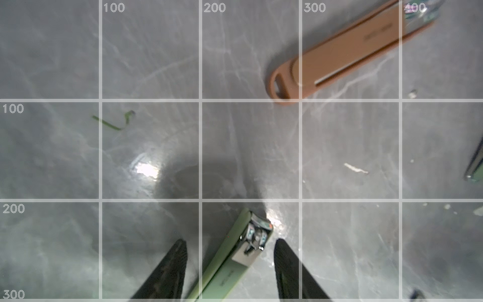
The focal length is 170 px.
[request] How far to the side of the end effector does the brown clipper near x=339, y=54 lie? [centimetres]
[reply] 5 cm to the right
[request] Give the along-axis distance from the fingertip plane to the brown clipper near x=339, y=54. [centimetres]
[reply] Approximately 3 cm
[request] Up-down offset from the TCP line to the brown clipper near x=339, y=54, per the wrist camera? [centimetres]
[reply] 9 cm up
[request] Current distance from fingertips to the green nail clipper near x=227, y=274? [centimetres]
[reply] Approximately 2 cm
